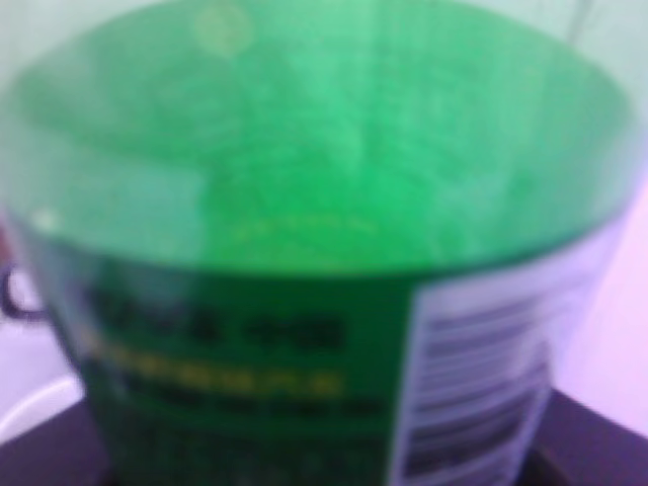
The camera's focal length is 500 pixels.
estimated depth of the spot at pixel column 599, row 393: 29.1 centimetres.
